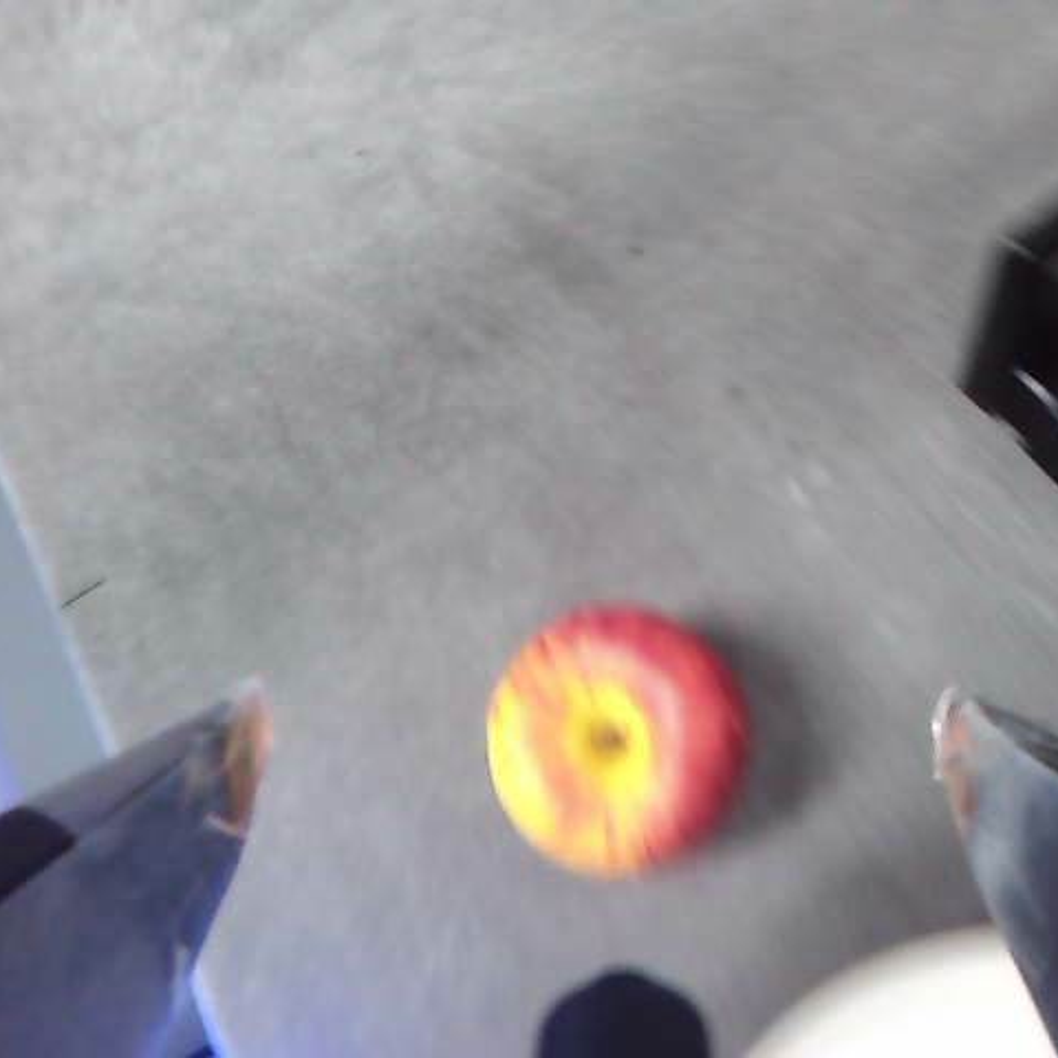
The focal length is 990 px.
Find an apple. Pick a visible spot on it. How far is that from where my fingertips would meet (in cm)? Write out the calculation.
Where the fingertips would meet: at (607, 718), depth ≈ 13.4 cm
Apple: at (618, 715), depth ≈ 24.8 cm
Ahead = object depth − fingertip depth = 24.8 − 13.4 = 11.4 cm
Right of the fingertips ≈ 0.3 cm
Down from the fingertips ≈ 2.1 cm
Total distance = √(ahead² + right² + down²) = √(11.4² + 0.3² + 2.1²) = 11.6 cm
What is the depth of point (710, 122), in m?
0.384
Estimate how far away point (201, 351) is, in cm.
38.9
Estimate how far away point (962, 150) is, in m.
0.358
